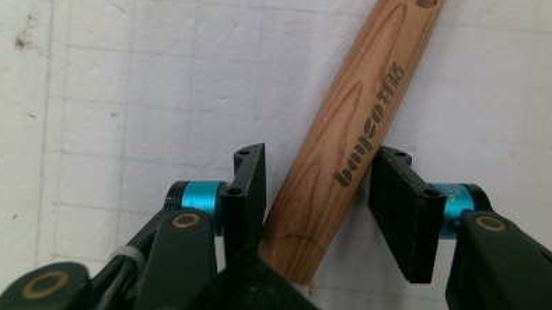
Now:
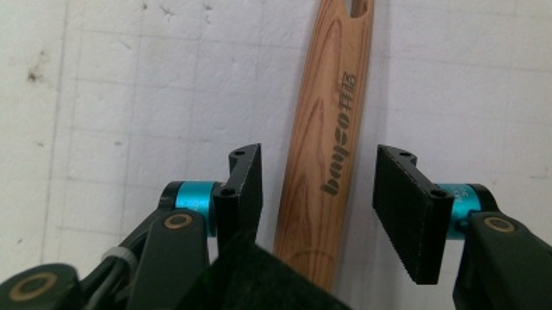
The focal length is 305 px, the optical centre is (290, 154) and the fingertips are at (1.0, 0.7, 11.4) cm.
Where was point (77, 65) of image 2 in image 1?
[68, 30]
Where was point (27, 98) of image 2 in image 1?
[15, 67]
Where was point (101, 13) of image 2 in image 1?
out of view
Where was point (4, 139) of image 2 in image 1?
out of view
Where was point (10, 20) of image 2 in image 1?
out of view
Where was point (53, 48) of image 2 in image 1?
[42, 12]
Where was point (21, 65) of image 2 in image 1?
[8, 30]
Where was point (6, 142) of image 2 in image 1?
out of view
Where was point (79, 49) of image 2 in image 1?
[69, 13]
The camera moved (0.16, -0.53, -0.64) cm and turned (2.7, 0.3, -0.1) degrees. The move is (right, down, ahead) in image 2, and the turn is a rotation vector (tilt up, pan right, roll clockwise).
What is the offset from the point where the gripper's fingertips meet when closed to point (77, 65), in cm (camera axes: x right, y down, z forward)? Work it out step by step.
Same point in image 1: (68, 30)
Lens distortion: small
Without the rotation = (68, 30) rotated by (-2.7, -0.3, 0.1) degrees = (70, 46)
Disparity in y = 46 − 65 = -19 px
Pixels from centre = 46 − 154 = -108 px
Depth = (focal length × move down − pixels from centre × move ahead) / disparity = (305 × (-0.53) − (-108) × (-0.64)) / (-19) = (-161.65 − 69.12) / (-19) = -230.77 / (-19) = 12.1 cm
Right of the camera = (x − centre x) × depth / focal length = (77 − 290) × 12.1 / 305 = -8.5 cm
Down from the camera = (y − centre y) × depth / focal length = (65 − 154) × 12.1 / 305 = -3.5 cm
Offset = (right, down, depth) − fingertips = (-8.5, -3.5, 12.1) − (1.0, 0.7, 11.4) = (-9.5, -4.2, 0.7) cm
Between the fingers? no
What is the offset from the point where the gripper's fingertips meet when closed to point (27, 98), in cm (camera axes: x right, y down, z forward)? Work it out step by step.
Same point in image 1: (15, 67)
Lens distortion: small, but there's too little parallax to triangulate reliably
Depth ≈ 11.9 cm
Right of the camera = (x − centre x) × depth / focal length = (27 − 290) × 11.9 / 305 = -10.3 cm
Down from the camera = (y − centre y) × depth / focal length = (98 − 154) × 11.9 / 305 = -2.2 cm
Offset = (right, down, depth) − fingertips = (-10.3, -2.2, 11.9) − (1.0, 0.7, 11.4) = (-11.3, -2.9, 0.5) cm
Between the fingers? no
